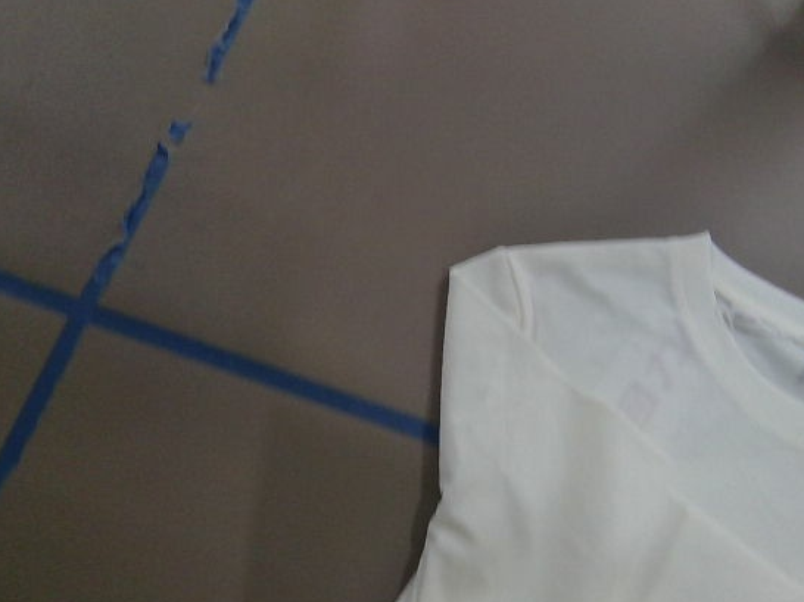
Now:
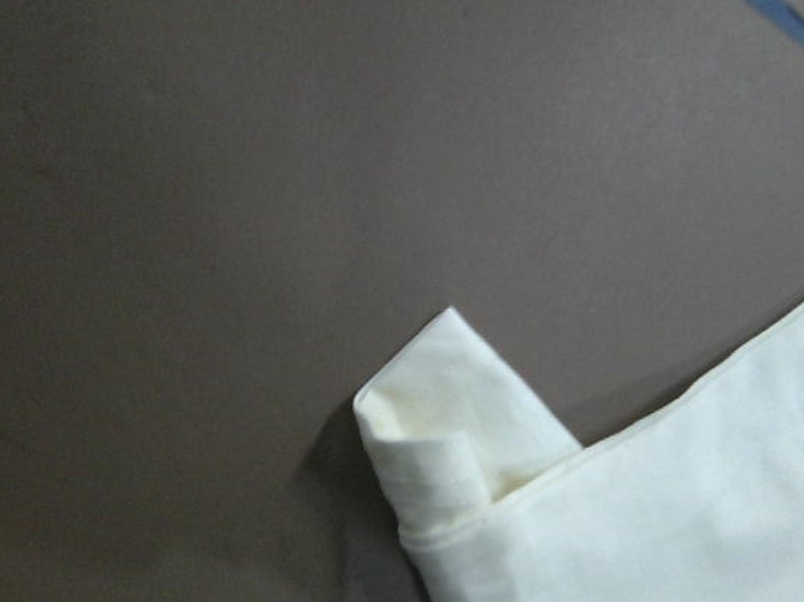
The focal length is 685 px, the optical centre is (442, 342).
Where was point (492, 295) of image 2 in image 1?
out of view
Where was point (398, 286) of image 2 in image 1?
out of view
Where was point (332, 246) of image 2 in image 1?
out of view
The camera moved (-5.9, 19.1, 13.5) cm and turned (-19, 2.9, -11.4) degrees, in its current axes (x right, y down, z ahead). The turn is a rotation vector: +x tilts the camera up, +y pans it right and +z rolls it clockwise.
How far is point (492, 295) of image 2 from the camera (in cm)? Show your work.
Match in image 1: out of view, so can't triangulate
Estimated depth ≈ 19.3 cm
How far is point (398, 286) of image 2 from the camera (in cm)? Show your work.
Match in image 1: out of view, so can't triangulate
Estimated depth ≈ 18.6 cm
